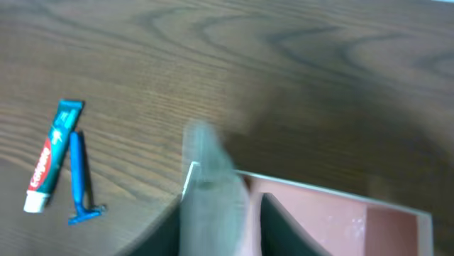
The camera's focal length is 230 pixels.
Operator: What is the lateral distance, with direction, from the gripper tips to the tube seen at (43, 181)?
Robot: left: 0.223 m
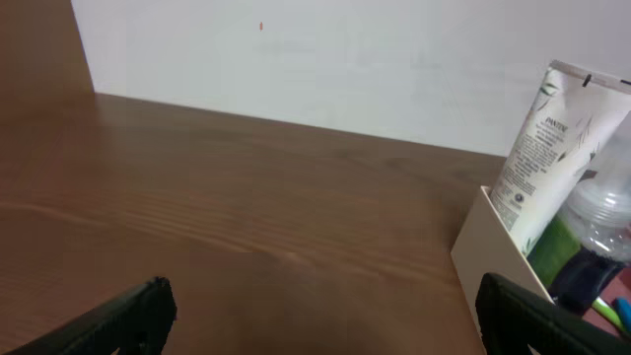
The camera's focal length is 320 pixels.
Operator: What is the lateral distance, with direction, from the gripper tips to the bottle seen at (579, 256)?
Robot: right: 0.206 m
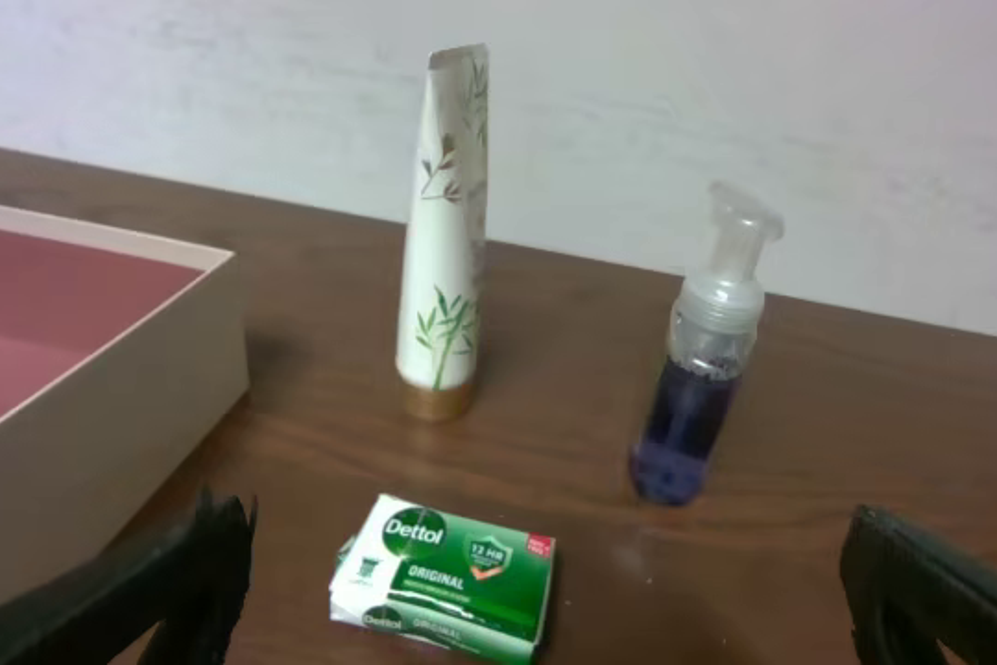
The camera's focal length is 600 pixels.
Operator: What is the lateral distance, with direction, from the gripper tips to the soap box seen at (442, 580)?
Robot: left: 0.042 m
